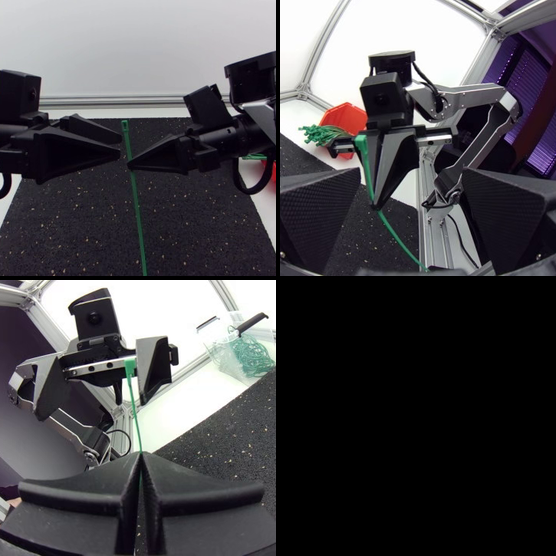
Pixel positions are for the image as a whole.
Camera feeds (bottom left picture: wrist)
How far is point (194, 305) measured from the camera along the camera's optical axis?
62.7cm

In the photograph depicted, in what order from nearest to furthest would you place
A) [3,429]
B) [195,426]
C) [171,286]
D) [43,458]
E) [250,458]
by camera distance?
[250,458]
[195,426]
[171,286]
[3,429]
[43,458]

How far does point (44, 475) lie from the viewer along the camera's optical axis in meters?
1.34

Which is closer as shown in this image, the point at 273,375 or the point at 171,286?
the point at 273,375

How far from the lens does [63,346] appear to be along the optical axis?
2.163 feet

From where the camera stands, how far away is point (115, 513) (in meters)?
0.04

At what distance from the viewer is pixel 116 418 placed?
80.6 cm

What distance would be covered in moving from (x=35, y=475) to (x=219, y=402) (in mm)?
1475

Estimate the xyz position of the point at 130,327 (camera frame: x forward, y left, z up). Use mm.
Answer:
(677, 33, 389)

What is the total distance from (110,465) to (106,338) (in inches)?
5.57

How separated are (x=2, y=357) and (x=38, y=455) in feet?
3.75

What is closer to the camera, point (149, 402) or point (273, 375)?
point (273, 375)

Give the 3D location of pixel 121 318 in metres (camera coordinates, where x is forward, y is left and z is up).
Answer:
(0.659, 0.073, 0.424)

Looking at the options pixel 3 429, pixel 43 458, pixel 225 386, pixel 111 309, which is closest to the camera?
pixel 111 309

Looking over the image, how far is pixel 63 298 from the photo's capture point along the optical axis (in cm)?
59.0

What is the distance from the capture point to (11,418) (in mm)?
1311

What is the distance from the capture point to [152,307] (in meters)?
0.64

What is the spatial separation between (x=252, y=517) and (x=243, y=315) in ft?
2.00

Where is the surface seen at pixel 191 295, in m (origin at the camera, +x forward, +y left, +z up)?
(0.603, -0.233, 0.541)

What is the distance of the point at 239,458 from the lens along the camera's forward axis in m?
0.29

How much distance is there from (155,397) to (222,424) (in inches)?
17.04

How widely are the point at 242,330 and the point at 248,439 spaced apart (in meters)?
0.25
